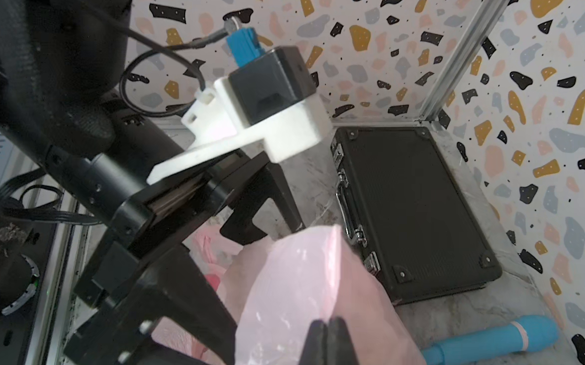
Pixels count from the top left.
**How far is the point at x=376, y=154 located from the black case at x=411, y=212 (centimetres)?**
11.6 centimetres.

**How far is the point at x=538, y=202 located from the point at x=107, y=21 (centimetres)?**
67.5 centimetres.

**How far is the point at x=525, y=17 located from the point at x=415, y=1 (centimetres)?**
20.0 centimetres.

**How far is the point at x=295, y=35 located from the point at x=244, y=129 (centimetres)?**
49.7 centimetres.

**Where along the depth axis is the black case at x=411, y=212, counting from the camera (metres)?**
0.533 metres.

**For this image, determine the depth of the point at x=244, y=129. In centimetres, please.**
15.8 centimetres.

